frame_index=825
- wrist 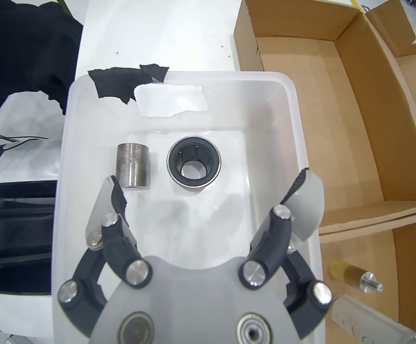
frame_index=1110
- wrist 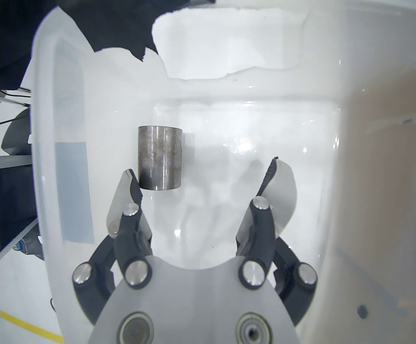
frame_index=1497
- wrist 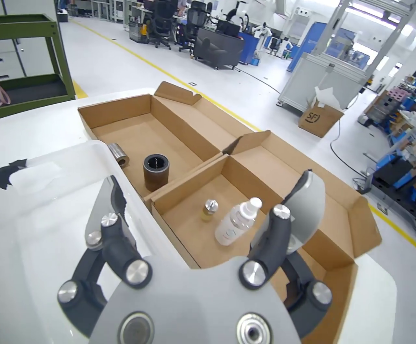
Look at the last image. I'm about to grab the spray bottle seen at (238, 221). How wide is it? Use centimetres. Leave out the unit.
3.9
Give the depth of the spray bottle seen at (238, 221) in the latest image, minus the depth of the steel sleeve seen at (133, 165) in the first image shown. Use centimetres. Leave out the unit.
5.2
